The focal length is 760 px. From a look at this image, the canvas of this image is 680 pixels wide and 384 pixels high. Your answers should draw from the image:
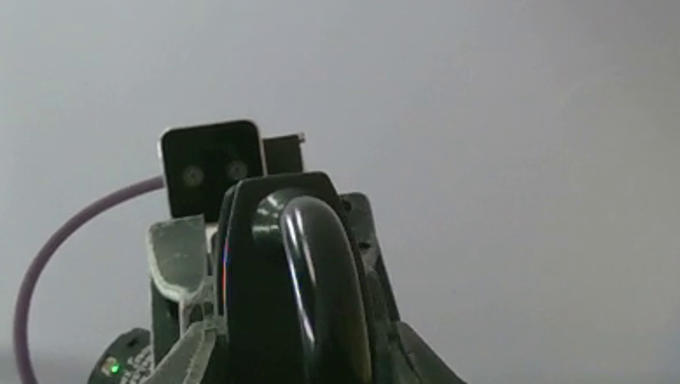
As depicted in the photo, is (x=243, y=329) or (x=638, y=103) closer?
(x=243, y=329)

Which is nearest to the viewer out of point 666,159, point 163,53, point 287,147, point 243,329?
point 243,329

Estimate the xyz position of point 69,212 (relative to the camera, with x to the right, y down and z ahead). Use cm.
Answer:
(-28.9, 2.1, 79.9)

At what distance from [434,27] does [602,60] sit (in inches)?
6.19

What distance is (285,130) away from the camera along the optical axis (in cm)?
75.5

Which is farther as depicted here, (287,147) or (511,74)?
(511,74)

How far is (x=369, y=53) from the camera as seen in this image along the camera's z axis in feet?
2.415

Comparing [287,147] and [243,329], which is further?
[287,147]

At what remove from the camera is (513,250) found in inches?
28.71

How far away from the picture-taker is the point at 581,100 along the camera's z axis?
708 mm

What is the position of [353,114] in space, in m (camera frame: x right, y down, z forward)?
(0.013, -0.076, 0.743)

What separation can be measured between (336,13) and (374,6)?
3.8 cm

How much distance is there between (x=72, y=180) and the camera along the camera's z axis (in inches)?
31.32

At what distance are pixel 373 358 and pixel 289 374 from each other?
0.066 feet

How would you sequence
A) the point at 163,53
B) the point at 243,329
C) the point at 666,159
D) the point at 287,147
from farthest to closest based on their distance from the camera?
the point at 163,53 > the point at 666,159 > the point at 287,147 > the point at 243,329

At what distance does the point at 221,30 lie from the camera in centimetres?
75.7

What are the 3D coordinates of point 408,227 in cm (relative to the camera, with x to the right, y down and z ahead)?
(6.6, 3.5, 74.3)

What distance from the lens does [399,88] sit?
2.409 ft

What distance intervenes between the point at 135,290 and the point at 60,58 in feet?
0.845

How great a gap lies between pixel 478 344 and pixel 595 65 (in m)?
0.286

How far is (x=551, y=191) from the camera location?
0.719m

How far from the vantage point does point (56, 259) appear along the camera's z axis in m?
0.810

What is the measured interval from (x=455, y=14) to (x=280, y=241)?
0.632 m
